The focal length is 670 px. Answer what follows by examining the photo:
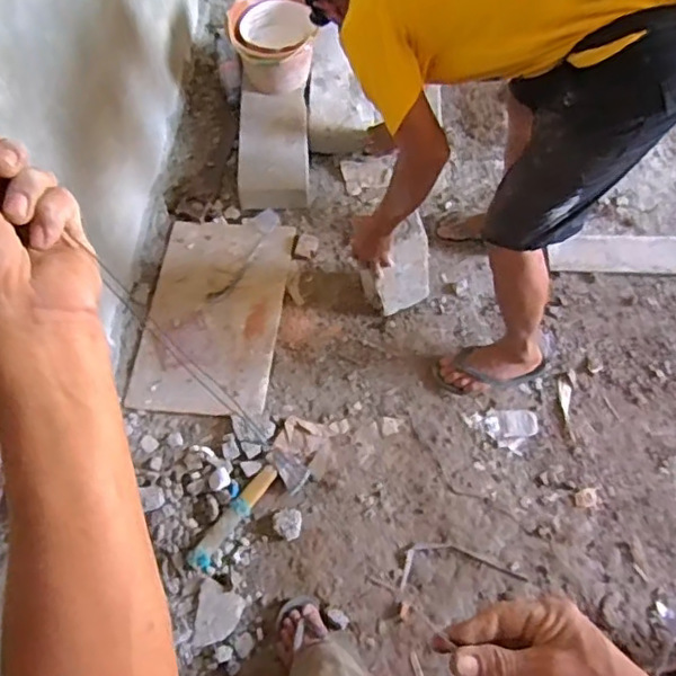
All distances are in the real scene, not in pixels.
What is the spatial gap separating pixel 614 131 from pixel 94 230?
1.160 meters

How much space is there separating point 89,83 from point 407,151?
75.9 centimetres

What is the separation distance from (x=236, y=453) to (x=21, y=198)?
125.0cm

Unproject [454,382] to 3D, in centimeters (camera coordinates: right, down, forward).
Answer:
(29.7, 11.3, 169.9)

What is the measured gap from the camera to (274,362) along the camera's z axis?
1712 millimetres

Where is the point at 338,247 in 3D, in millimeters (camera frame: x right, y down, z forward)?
(2, -259, 1908)

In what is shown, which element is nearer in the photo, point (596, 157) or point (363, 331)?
point (596, 157)

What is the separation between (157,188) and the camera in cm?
190.7

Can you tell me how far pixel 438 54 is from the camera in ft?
3.877

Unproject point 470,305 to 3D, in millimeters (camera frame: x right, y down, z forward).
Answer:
(358, -87, 1805)

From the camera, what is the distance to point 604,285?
1.763 meters

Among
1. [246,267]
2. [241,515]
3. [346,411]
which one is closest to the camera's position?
[241,515]

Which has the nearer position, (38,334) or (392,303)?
(38,334)

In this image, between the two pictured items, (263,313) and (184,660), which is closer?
(184,660)

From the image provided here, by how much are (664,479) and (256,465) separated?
3.107 feet

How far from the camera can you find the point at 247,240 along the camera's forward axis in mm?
1897

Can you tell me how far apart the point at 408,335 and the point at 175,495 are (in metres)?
0.720

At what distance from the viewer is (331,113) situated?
6.471ft

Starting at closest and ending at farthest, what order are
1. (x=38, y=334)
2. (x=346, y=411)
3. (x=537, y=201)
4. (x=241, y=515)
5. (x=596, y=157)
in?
(x=38, y=334) → (x=596, y=157) → (x=537, y=201) → (x=241, y=515) → (x=346, y=411)

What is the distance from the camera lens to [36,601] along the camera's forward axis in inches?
13.30

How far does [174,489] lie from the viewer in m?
1.525

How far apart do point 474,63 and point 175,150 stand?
3.708 feet

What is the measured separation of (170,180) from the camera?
195.5 centimetres
